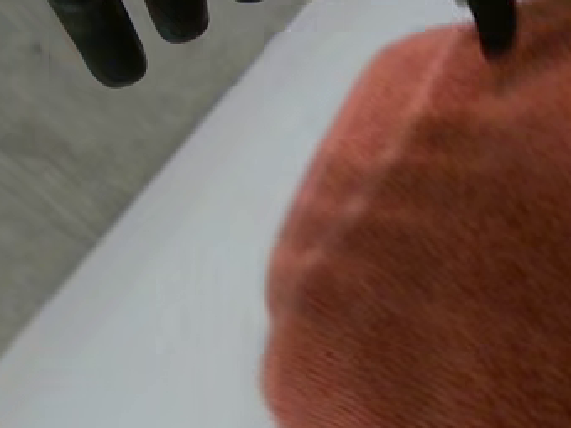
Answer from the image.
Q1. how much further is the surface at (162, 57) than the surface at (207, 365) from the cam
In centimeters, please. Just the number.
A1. 34.7

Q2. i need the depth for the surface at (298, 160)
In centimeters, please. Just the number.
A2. 42.7

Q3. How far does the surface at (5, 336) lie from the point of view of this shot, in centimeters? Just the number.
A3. 61.9

